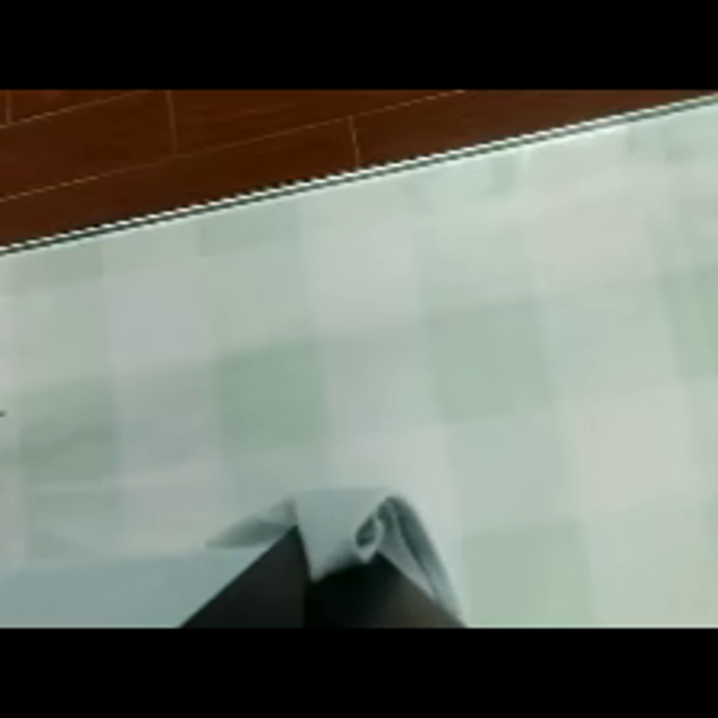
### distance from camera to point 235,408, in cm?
It's roughly 27.4 cm from the lens.

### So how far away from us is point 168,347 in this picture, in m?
The camera is 0.281 m from point 168,347.

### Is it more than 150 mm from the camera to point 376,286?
yes

